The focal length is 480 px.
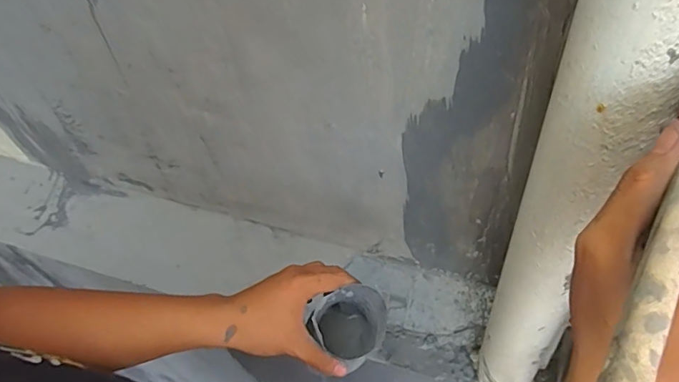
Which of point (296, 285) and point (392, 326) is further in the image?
point (392, 326)

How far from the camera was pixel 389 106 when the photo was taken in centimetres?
52.1

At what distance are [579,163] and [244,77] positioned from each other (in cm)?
39.6

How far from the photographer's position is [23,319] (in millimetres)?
436

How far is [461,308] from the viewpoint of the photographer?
716 millimetres

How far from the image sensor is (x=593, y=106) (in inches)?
10.50

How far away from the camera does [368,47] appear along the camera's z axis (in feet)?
1.560

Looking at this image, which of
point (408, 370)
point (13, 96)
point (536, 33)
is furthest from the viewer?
point (13, 96)

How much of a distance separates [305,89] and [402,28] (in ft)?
0.484

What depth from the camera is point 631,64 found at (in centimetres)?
23.6

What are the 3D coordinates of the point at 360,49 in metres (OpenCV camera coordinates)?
(0.024, -0.146, 0.480)

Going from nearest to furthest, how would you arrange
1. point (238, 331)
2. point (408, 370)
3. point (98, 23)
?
1. point (238, 331)
2. point (98, 23)
3. point (408, 370)

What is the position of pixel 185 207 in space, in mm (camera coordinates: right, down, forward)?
(-272, 28, 882)

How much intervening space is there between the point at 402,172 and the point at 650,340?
459mm

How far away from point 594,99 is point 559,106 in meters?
0.030

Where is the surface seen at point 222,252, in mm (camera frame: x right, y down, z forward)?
(-198, 105, 850)

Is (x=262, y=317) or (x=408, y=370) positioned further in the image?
(x=408, y=370)

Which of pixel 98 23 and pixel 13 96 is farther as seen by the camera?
pixel 13 96

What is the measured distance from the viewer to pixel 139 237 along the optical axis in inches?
35.27

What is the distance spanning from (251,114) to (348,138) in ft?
0.425

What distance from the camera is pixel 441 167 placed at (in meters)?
0.561

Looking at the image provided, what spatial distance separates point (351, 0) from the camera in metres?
0.438

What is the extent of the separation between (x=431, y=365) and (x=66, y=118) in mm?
690
